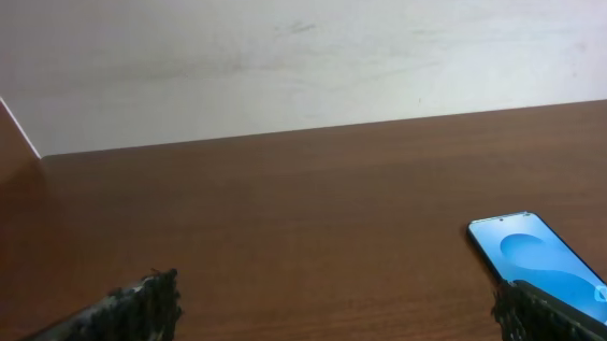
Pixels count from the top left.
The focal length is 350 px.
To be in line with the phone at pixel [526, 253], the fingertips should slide 6.6 inches right.
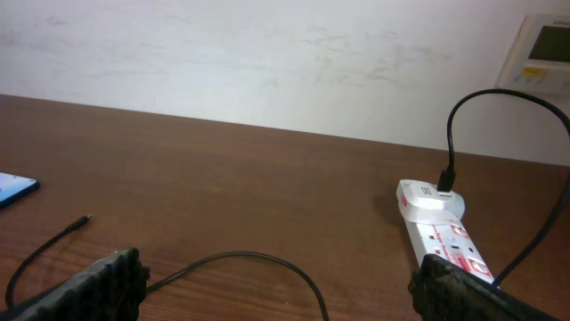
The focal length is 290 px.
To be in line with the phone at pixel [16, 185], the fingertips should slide 13.8 inches left.
